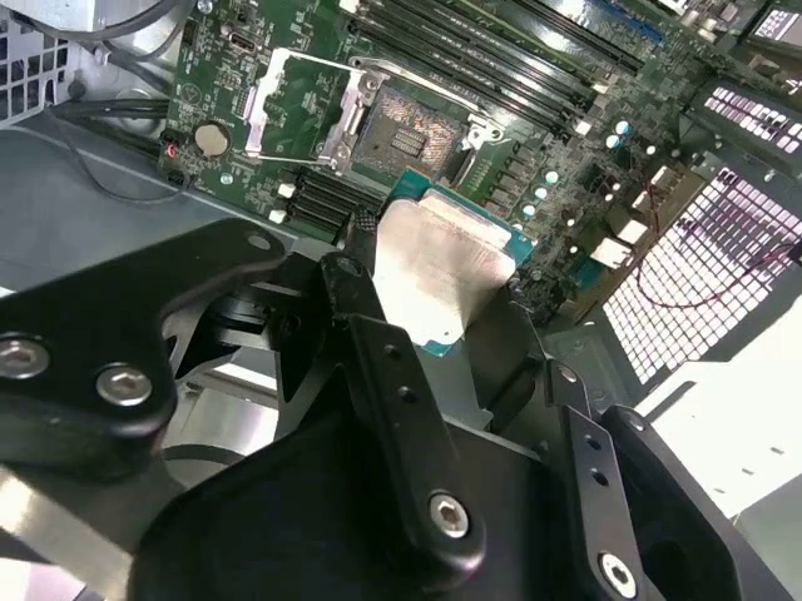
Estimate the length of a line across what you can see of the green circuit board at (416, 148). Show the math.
Physical size ≈ 31.6 cm
Endpoints: (164, 148), (676, 148)
Apparent size = 676 - 164 = 512 px
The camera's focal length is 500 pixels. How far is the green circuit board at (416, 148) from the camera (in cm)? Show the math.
Depth = focal length · physical size / apparent size = 500 · 31.6 / 512 = 30.9 cm
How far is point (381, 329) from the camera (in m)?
0.092
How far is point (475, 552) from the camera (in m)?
0.060
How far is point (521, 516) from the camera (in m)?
0.076
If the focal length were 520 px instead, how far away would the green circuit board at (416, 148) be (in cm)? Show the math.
Depth = focal length · physical size / apparent size = 520 · 31.6 / 512 = 32.1 cm
